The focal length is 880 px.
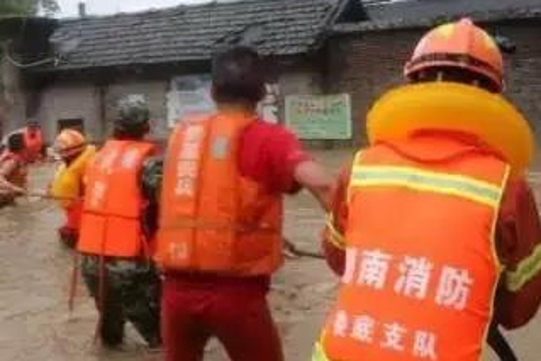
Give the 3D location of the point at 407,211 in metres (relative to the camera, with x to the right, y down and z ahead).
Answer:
(0.34, 0.07, 2.20)

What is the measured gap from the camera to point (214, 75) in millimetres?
3522

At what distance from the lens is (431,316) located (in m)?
2.14

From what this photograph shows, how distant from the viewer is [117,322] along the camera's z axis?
5.63 meters

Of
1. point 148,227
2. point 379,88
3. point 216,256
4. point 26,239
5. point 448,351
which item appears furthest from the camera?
point 379,88

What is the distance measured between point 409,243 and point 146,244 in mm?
3285

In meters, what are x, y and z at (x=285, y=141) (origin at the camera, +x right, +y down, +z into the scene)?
(0.06, -0.15, 3.40)

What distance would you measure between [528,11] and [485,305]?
14.7 m

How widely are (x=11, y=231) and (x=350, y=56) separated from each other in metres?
8.76

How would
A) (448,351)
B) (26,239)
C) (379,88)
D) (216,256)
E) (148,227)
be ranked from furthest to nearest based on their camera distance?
1. (379,88)
2. (26,239)
3. (148,227)
4. (216,256)
5. (448,351)

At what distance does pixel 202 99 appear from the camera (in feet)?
62.6

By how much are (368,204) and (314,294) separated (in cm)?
488

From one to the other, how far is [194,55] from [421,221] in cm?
1721

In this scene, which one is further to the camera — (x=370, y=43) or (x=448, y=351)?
(x=370, y=43)

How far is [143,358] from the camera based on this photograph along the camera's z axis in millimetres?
5569

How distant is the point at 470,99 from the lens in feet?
7.35

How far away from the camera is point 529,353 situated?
5.30m

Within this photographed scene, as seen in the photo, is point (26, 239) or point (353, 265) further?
point (26, 239)

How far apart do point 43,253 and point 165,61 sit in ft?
33.3

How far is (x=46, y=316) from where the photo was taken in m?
6.87

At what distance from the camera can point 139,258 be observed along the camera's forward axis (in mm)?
5298

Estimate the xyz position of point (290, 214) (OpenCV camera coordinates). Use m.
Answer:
(0.25, 0.43, 11.19)
